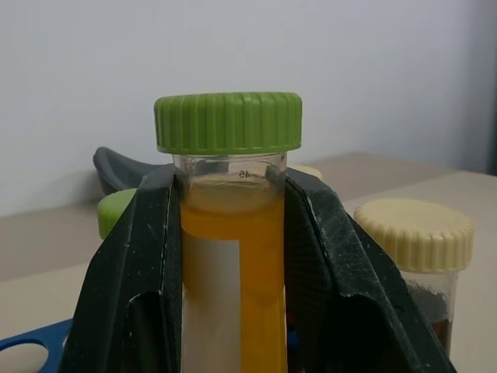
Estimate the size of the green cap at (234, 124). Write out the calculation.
True size ~ 3.1 cm
Edge pixels: (155, 124), (300, 124)
Size in the image = 300 - 155 = 145 px
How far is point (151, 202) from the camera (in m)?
0.074
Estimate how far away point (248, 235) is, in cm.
7.9
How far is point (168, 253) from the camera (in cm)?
6.5
